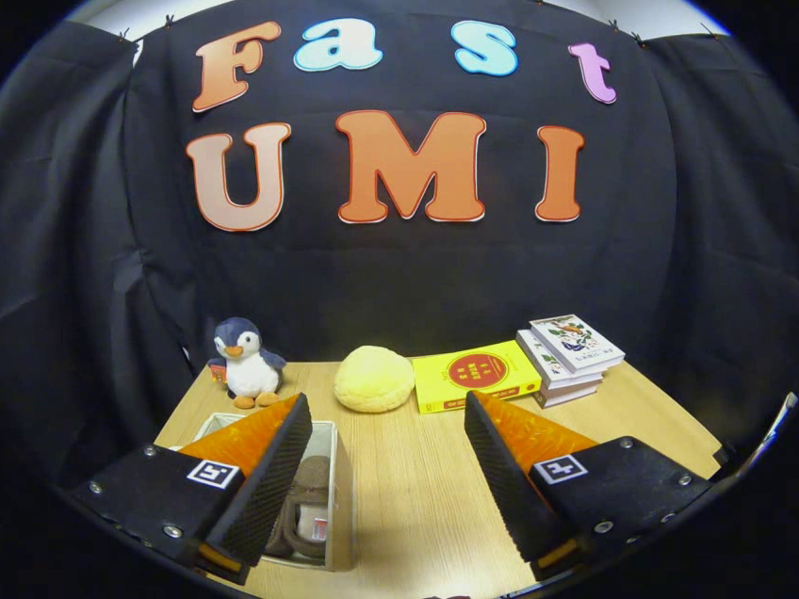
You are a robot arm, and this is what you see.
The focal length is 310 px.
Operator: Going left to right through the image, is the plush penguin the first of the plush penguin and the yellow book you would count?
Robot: yes
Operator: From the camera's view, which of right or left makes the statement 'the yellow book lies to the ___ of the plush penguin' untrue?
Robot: left
